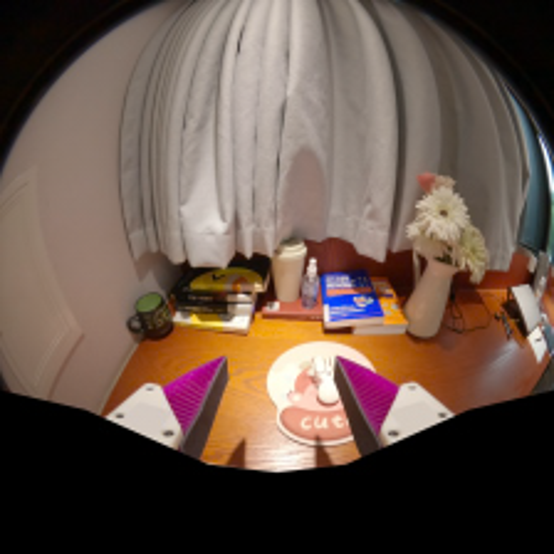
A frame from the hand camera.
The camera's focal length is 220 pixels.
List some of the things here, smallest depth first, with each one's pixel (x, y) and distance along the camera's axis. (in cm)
- white flower: [443, 213]; 29.5 cm
- white flower: [441, 181]; 30.4 cm
- pink white placemat: [302, 419]; 31.2 cm
- white flower: [429, 248]; 34.6 cm
- white flower: [414, 231]; 37.2 cm
- white vase: [424, 310]; 43.8 cm
- dark green mug: [152, 320]; 45.6 cm
- orange book: [394, 320]; 47.8 cm
- black cable: [456, 315]; 50.5 cm
- beige cup: [288, 263]; 50.6 cm
- clear spray bottle: [310, 283]; 51.5 cm
- blue book: [349, 298]; 53.6 cm
- orange book: [278, 307]; 56.4 cm
- yellow black book: [241, 273]; 58.6 cm

